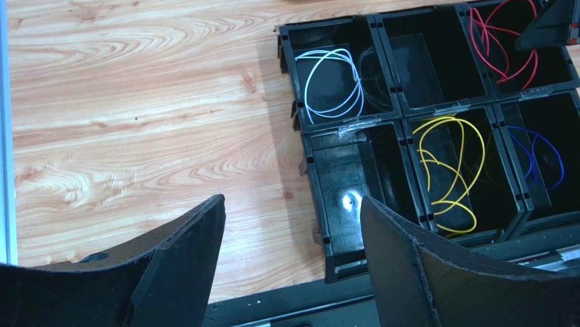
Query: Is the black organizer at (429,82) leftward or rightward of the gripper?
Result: Right
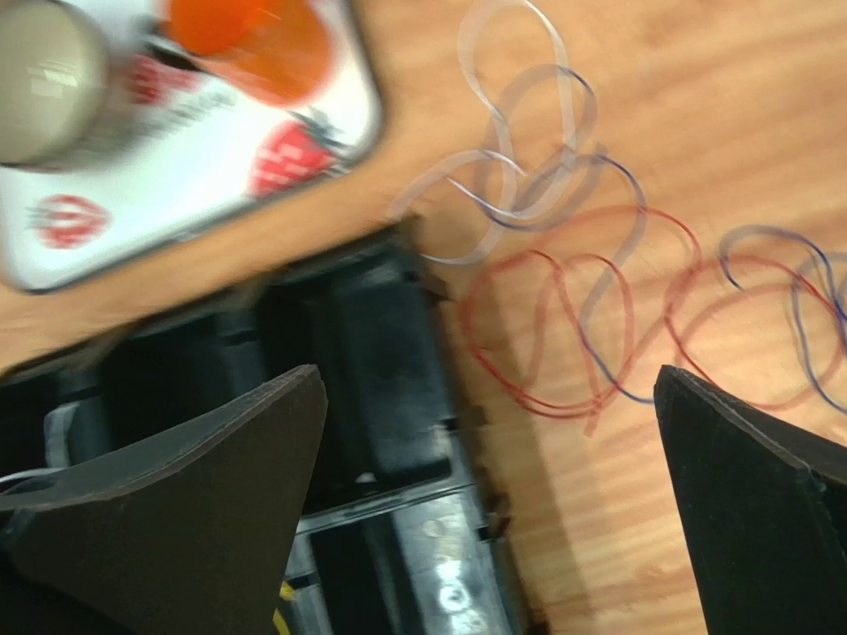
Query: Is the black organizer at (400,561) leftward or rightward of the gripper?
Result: Left
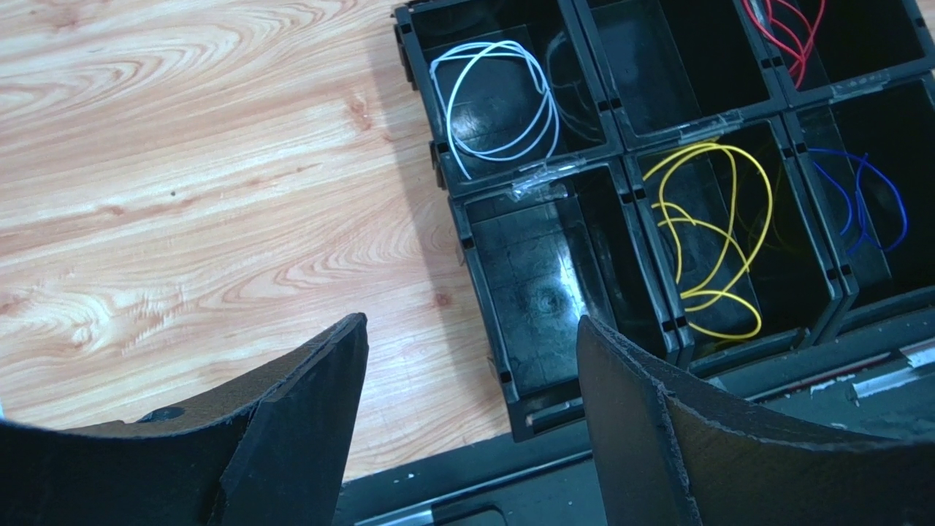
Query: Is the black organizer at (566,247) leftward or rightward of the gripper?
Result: Right
